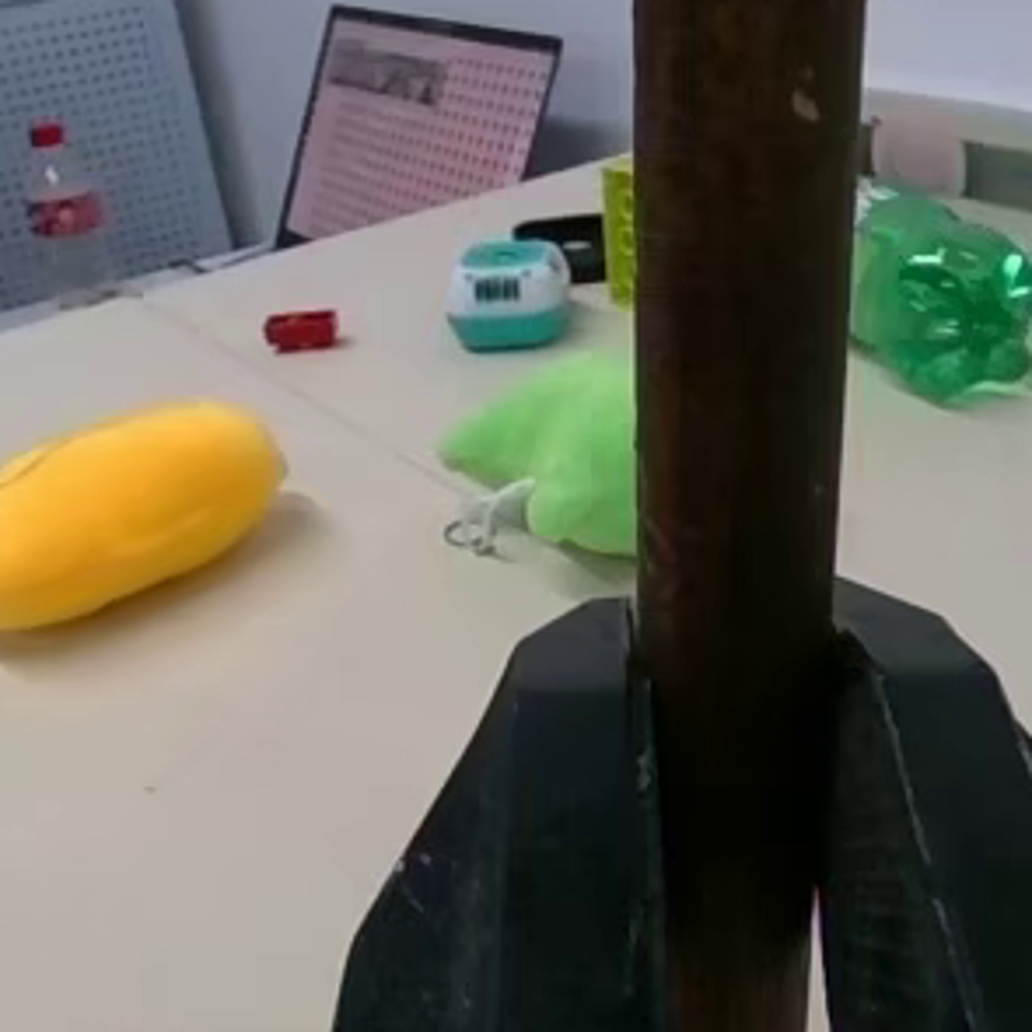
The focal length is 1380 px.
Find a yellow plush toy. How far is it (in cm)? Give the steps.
Location: (120, 505)
Edges: (76, 434), (142, 589)
Span in the image = √((142 − 76)² + (589 − 434)²) = 168 px
True span ≈ 5.3 cm
Distance = focal length × true span / span in the image = 1380 × 5.3 / 168 = 43.5 cm
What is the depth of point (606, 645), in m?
0.084
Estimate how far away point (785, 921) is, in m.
0.089
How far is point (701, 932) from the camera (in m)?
0.089
